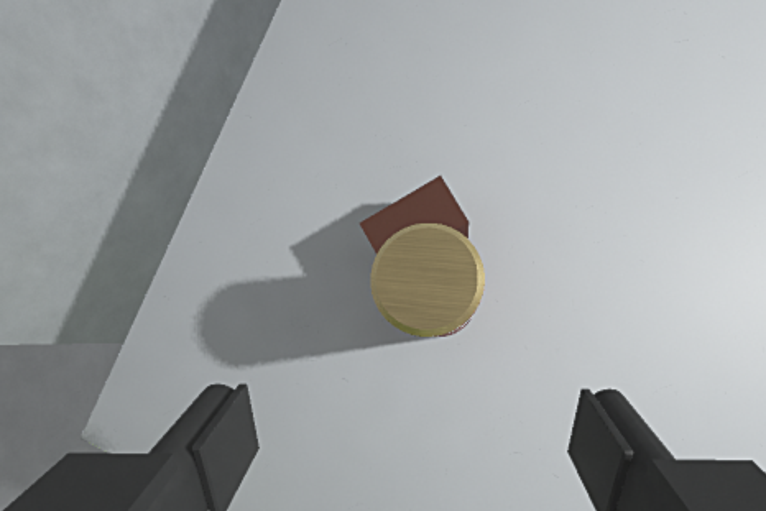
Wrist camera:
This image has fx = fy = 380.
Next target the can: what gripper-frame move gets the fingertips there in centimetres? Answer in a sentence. Getting the fingertips onto the can requires moving 0.6 cm to the right, 0.1 cm up and 11.5 cm forward.
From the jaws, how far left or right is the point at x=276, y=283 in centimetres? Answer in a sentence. I need to move sideways to line up with the point at x=276, y=283, and the move is 13.1 cm to the left.
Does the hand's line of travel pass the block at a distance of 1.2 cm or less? nope
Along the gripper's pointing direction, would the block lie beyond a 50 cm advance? nope
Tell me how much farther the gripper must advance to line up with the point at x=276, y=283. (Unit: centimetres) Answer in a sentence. Counting only the direction the gripper points, the point at x=276, y=283 is ahead of the jaw tips by 24.5 cm.
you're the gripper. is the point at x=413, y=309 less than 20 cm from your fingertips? yep
